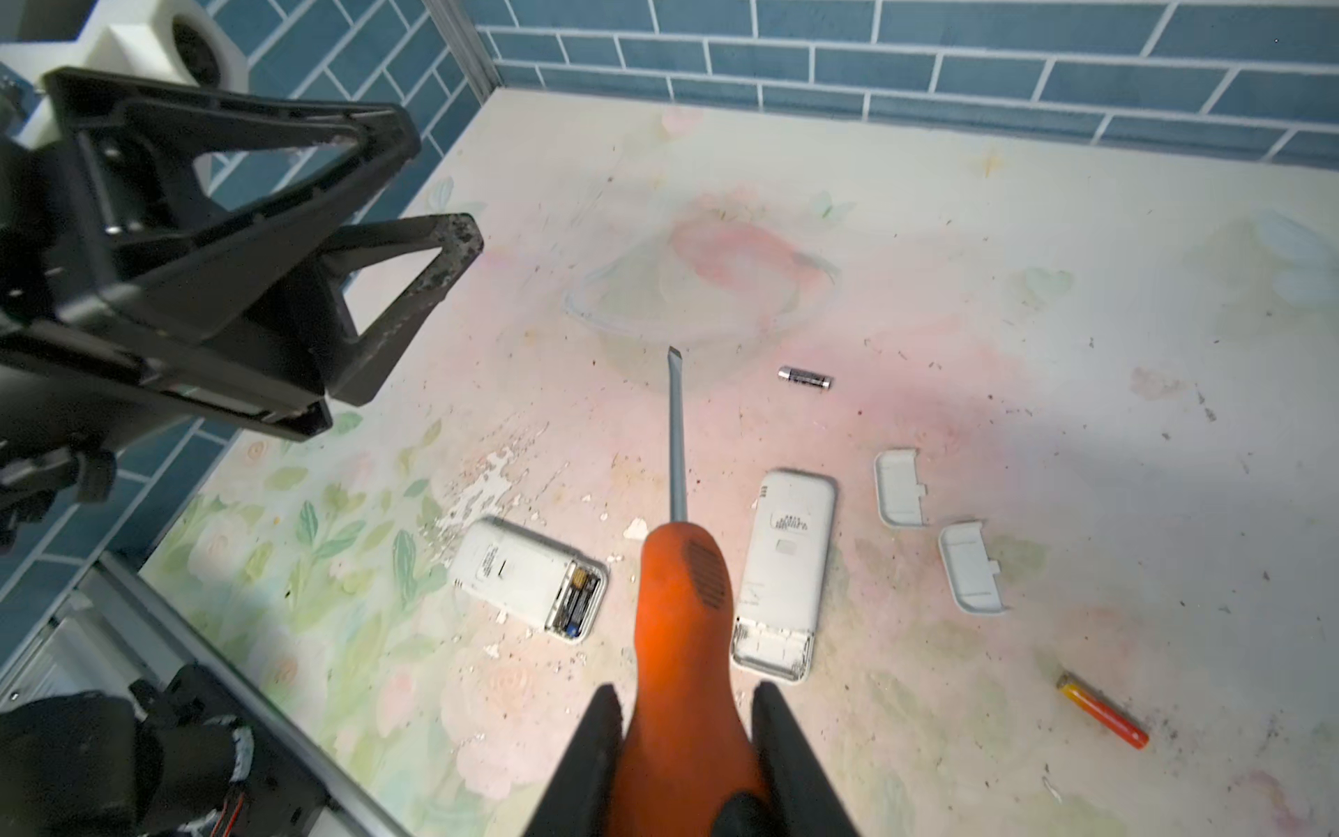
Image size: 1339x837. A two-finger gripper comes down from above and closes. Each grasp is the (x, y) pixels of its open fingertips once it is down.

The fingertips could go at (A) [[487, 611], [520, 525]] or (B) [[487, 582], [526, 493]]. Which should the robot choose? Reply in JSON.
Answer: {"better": "A", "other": "finger_hits_object"}

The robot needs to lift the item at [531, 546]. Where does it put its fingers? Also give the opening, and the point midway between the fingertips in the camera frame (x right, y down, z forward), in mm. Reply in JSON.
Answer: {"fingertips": [[507, 626], [548, 531]], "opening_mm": 74, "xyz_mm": [-125, 107, 386]}

